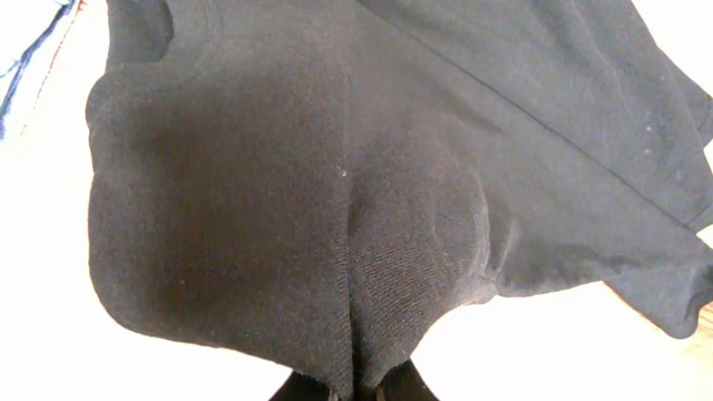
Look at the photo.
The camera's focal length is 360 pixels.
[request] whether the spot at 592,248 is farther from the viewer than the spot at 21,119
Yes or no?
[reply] Yes.
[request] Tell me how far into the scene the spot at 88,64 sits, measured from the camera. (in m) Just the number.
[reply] 0.243
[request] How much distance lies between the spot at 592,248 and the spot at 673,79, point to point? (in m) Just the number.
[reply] 0.175
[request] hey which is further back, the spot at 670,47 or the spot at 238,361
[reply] spot at 670,47
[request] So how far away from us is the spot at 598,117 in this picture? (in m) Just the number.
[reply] 0.320
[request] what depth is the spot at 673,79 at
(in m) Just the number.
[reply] 0.333
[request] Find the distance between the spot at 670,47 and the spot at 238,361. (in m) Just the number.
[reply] 0.473
